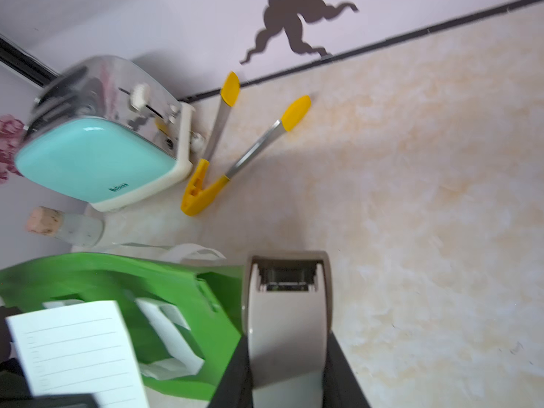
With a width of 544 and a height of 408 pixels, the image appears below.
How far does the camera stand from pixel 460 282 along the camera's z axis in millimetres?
278

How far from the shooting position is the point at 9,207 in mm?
573

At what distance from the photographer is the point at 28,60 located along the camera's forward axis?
0.616 meters

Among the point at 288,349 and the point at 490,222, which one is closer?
the point at 288,349

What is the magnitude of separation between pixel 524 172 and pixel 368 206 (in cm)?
18.9

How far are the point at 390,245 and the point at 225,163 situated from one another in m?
0.340

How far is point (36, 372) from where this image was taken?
7.01 inches

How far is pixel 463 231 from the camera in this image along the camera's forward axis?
29.3 centimetres

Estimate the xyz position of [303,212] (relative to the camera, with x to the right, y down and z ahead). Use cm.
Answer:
(5.3, 1.2, 39.8)

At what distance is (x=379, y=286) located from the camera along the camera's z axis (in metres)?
0.314

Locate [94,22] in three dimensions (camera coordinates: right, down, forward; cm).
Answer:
(-35.5, -34.1, 52.3)

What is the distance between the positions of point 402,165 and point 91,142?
0.486m

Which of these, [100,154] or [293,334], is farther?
[100,154]

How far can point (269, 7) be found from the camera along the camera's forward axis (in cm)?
45.5

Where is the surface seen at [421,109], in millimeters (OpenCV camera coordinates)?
(236, -138, 370)

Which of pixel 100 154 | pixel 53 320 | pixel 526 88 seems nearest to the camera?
pixel 53 320

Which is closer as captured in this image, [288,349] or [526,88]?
[288,349]

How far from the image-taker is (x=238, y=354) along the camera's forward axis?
3.14 inches

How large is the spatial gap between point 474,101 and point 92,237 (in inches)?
29.71

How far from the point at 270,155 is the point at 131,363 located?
0.358 metres

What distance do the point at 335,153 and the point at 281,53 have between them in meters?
0.265

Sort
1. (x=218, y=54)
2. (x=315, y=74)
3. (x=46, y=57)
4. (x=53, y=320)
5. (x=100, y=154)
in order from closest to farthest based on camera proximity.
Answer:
(x=53, y=320), (x=100, y=154), (x=315, y=74), (x=218, y=54), (x=46, y=57)

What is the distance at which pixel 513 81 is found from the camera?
1.066 ft
